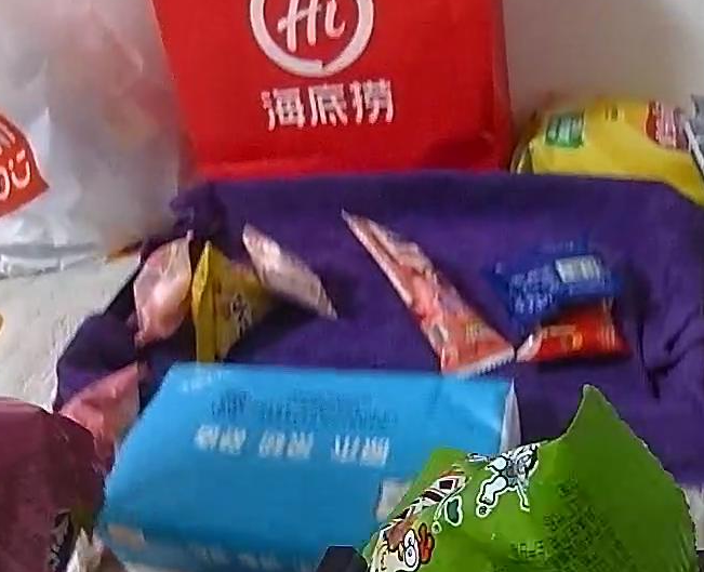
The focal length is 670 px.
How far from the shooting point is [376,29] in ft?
1.305

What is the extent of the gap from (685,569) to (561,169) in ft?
1.215

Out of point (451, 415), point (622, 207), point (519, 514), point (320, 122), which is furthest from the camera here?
point (320, 122)

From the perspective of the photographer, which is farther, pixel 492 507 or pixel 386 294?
pixel 386 294

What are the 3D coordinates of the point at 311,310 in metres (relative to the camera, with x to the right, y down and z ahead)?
(-0.024, 0.014, 0.394)

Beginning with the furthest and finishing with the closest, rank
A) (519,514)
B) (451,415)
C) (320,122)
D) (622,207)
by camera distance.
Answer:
(320,122) → (622,207) → (451,415) → (519,514)

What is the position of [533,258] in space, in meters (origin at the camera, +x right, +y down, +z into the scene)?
(0.091, -0.014, 0.328)

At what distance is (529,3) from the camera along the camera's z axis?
46.7cm

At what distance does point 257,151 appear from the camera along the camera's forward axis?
481 millimetres

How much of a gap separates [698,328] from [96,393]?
0.279 m

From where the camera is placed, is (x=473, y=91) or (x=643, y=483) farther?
(x=473, y=91)

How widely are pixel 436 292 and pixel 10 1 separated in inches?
14.66

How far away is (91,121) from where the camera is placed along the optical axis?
464 millimetres

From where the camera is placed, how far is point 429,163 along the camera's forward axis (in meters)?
0.441

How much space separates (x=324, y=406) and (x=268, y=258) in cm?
15.2

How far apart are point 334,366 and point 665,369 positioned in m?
0.169

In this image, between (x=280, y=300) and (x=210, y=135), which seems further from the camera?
(x=210, y=135)

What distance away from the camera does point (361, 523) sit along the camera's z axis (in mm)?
204

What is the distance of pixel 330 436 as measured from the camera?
9.22 inches

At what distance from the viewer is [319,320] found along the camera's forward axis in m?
0.387

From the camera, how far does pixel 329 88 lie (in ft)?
1.421

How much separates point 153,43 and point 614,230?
16.01 inches

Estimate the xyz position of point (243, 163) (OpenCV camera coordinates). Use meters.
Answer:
(-0.083, -0.092, 0.491)
